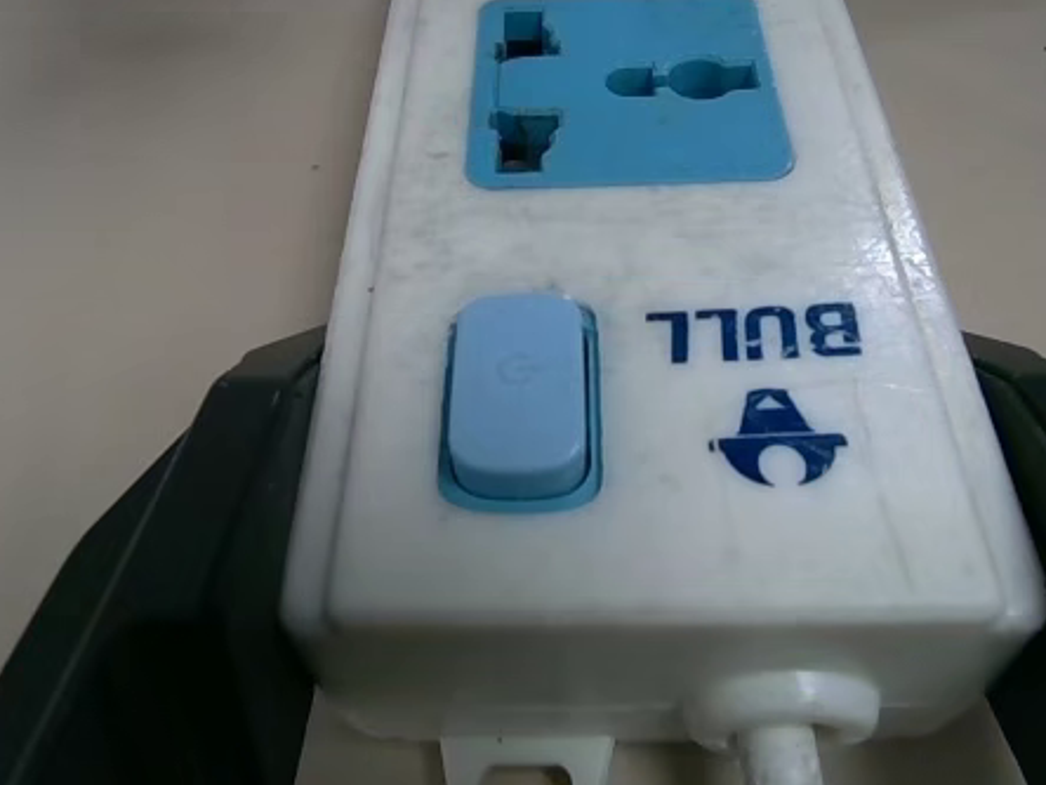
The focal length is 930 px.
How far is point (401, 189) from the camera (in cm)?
9.0
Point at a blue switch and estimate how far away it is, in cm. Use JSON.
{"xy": [517, 404], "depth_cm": 7.0}
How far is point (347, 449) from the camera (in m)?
0.071
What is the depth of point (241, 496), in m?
0.065
